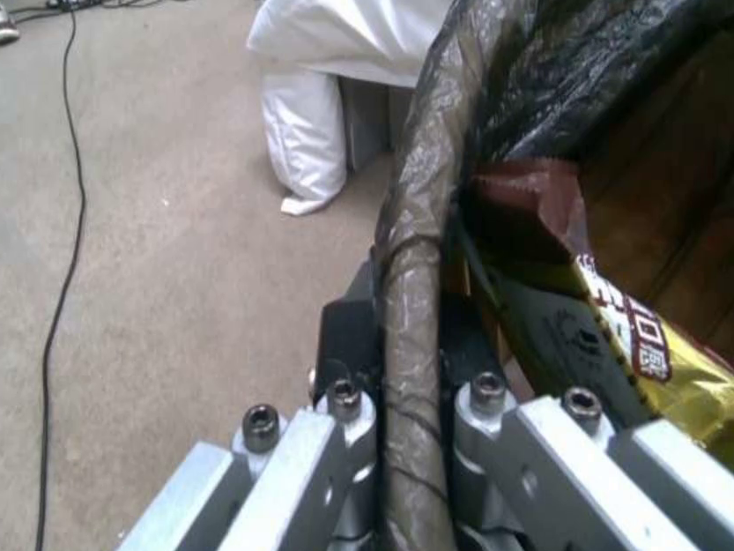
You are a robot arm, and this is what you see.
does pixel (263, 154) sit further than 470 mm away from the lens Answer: yes
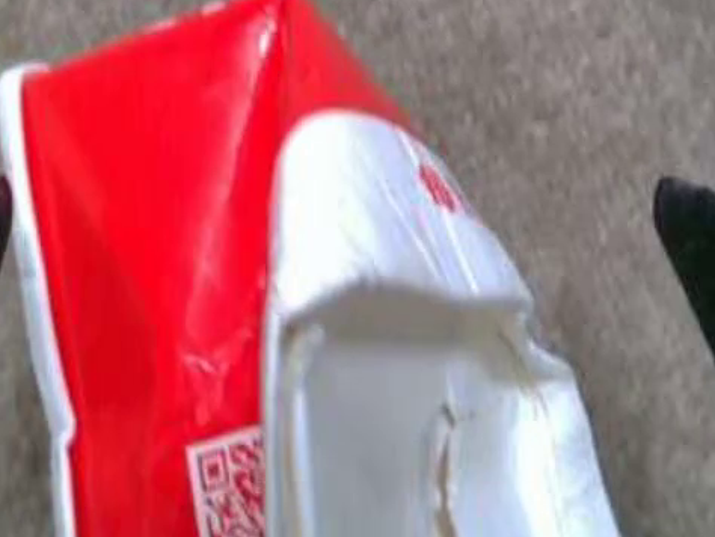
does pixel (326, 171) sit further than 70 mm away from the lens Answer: yes
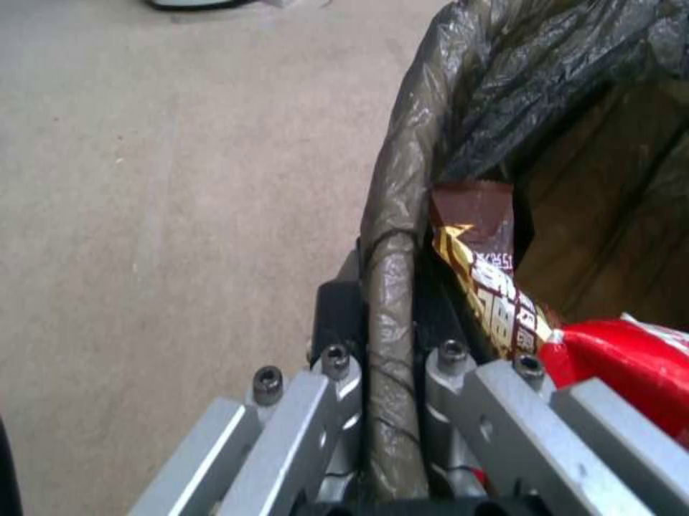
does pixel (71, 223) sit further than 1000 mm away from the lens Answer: no
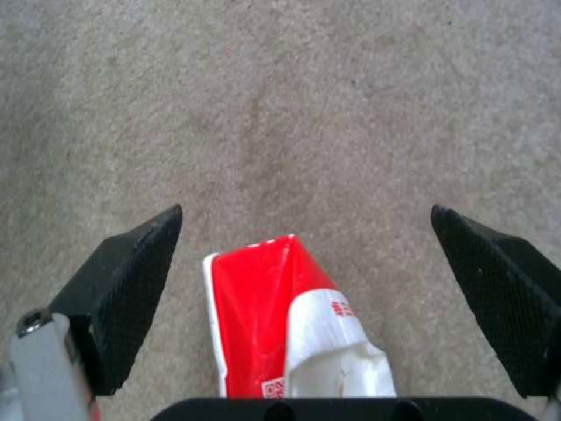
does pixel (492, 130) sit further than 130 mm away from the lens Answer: yes
